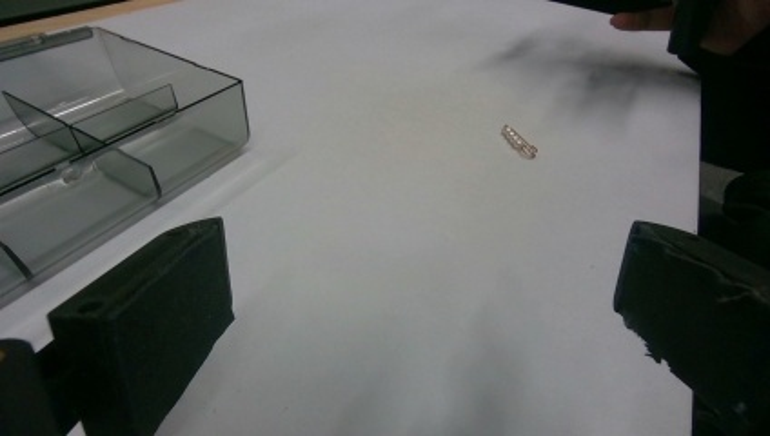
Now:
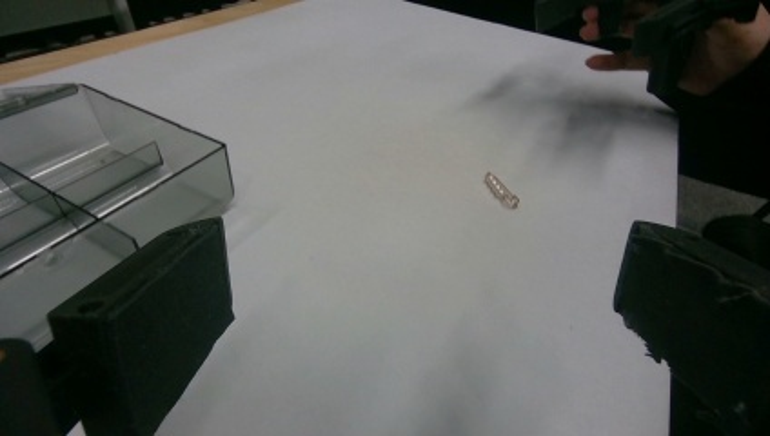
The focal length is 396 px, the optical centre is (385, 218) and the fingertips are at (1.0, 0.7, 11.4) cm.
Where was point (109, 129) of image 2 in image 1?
[126, 78]
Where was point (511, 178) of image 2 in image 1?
[529, 130]
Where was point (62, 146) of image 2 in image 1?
[77, 91]
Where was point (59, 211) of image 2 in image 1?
[75, 146]
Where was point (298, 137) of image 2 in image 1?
[313, 89]
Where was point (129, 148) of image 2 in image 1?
[144, 91]
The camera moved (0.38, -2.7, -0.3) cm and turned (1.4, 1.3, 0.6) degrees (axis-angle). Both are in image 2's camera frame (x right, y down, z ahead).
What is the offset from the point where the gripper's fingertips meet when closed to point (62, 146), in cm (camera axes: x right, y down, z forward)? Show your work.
In image 1: (77, 91)
Lens distortion: small
Corrected for the turn = (77, 91) rotated by (-1.4, -1.3, -0.6) degrees = (63, 103)
Parallax in y = 103 - 146 = -43 px
Pixels from centre = 103 - 218 = -115 px
Depth = (focal length * move down - pixels from centre * move ahead) / parallax = (396 * (-2.7) - (-115) * (-0.3)) / (-43) = (-1069.2 - 34.5) / (-43) = -1103.7 / (-43) = 25.7 cm
Right of the camera: about -21.2 cm
Down from the camera: about -4.7 cm
Offset = (right, down, depth) - fingertips = (-21.2, -4.7, 25.7) - (1.0, 0.7, 11.4) = (-22.2, -5.4, 14.3) cm
Would closing now pinch that exact spot? no
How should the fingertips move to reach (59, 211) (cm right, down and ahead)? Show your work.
In image 1: (75, 146)
Lens distortion: small
Corrected for the turn = (75, 146) rotated by (-1.4, -1.3, -0.6) degrees = (61, 158)
Parallax in y = 158 - 211 = -53 px
Pixels from centre = 158 - 218 = -60 px
Depth = (focal length * move down - pixels from centre * move ahead) / parallax = (396 * (-2.7) - (-60) * (-0.3)) / (-53) = (-1069.2 - 18) / (-53) = -1087.2 / (-53) = 20.5 cm
Right of the camera: about -17.1 cm
Down from the camera: about -0.4 cm
Offset = (right, down, depth) - fingertips = (-17.1, -0.4, 20.5) - (1.0, 0.7, 11.4) = (-18.1, -1.1, 9.1) cm
Would closing now pinch that exact spot? no
